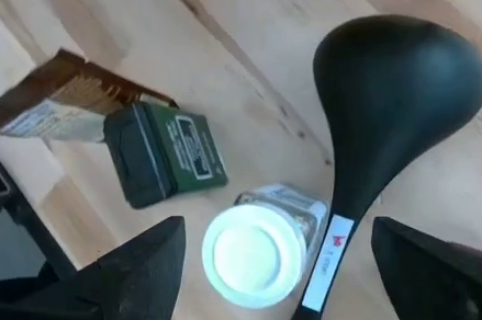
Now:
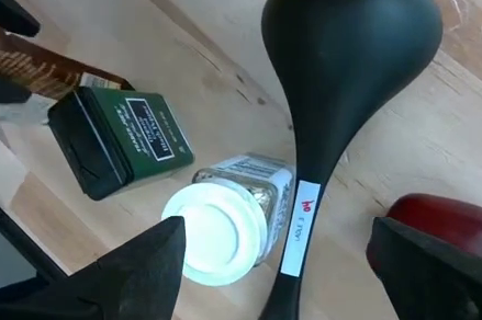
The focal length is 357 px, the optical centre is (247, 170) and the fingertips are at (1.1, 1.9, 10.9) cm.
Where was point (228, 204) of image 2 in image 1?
[274, 229]
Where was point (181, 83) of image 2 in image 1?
[226, 109]
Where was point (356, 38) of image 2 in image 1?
[405, 86]
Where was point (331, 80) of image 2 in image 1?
[376, 122]
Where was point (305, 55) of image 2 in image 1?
[355, 96]
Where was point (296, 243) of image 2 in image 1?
[322, 277]
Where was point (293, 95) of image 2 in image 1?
[339, 133]
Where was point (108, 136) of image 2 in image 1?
[158, 149]
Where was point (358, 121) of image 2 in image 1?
[399, 164]
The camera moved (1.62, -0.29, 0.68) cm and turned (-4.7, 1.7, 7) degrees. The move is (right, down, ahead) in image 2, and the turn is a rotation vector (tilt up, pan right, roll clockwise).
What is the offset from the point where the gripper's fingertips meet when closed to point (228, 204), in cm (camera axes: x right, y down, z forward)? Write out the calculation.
In image 1: (274, 229)
Lens distortion: small
With the camera's turn undone = (274, 229) rotated by (4.7, -1.7, -7) degrees = (268, 196)
Parallax in x = 268 - 228 = 40 px
Pixels from centre = 268 - 247 = 21 px
Depth = (focal length * move right - pixels from centre * move ahead) / parallax = (357 * 1.62 - 21 * 0.68) / 40 = (578.34 - 14.28) / 40 = 564.06 / 40 = 14.1 cm
Right of the camera = (x - centre x) * depth / focal length = (228 - 247) * 14.1 / 357 = -0.8 cm
Down from the camera = (y - centre y) * depth / focal length = (204 - 170) * 14.1 / 357 = 1.3 cm
Offset = (right, down, depth) - fingertips = (-0.8, 1.3, 14.1) - (1.1, 1.9, 10.9) = (-1.9, -0.6, 3.2) cm
If I closed now, would that point be between the fingertips? no
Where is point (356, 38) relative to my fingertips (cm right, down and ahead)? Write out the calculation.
In image 1: (405, 86)
Lens distortion: small
With the camera's turn undone = (405, 86) rotated by (4.7, -1.7, -7) degrees = (383, 37)
Parallax in x = 383 - 356 = 27 px
Pixels from centre = 383 - 247 = 136 px
Depth = (focal length * move right - pixels from centre * move ahead) / parallax = (357 * 1.62 - 136 * 0.68) / 27 = (578.34 - 92.48) / 27 = 485.86 / 27 = 18.0 cm
Right of the camera = (x - centre x) * depth / focal length = (356 - 247) * 18.0 / 357 = 5.5 cm
Down from the camera = (y - centre y) * depth / focal length = (38 - 170) * 18.0 / 357 = -6.7 cm
Offset = (right, down, depth) - fingertips = (5.5, -6.7, 18.0) - (1.1, 1.9, 10.9) = (4.4, -8.6, 7.1) cm
If I closed now, would that point be between the fingertips? no
